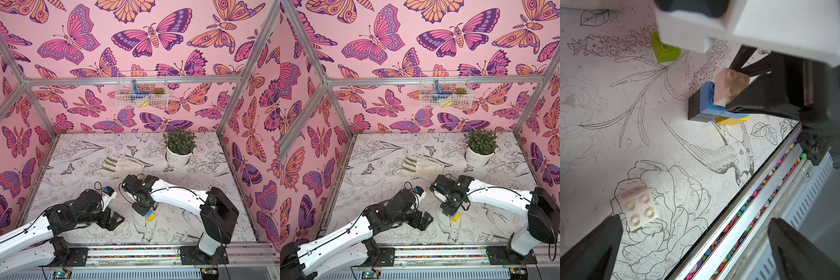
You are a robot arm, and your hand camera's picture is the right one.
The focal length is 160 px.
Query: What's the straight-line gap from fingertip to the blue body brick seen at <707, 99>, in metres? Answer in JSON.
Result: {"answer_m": 0.127}
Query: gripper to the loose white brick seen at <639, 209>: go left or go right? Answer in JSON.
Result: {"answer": "left"}
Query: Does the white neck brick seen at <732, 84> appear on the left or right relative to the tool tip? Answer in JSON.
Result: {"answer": "right"}
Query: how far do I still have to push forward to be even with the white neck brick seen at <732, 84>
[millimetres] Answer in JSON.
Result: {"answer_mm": 101}
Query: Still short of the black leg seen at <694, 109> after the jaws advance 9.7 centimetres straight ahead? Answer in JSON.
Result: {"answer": true}
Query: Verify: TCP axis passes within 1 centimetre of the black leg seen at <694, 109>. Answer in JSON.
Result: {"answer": false}
